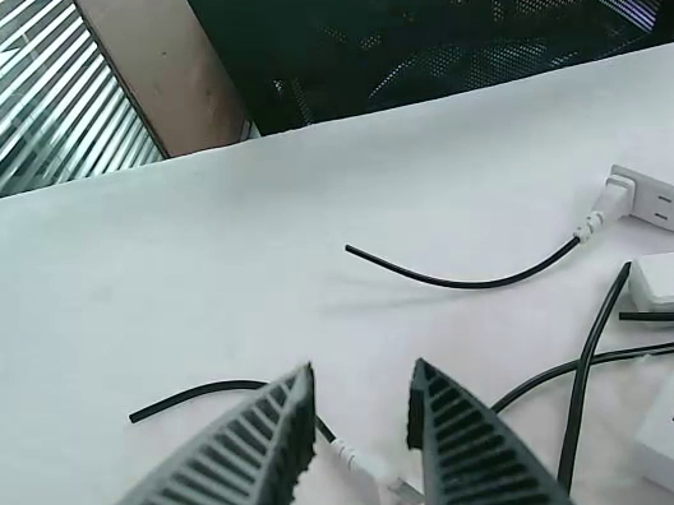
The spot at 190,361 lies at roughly 31.5 cm from the camera.
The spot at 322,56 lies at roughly 59.9 cm from the camera.
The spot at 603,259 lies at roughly 29.2 cm from the camera.
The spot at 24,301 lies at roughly 40.3 cm from the camera.
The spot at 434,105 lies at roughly 45.7 cm from the camera.
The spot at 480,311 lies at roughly 28.7 cm from the camera.
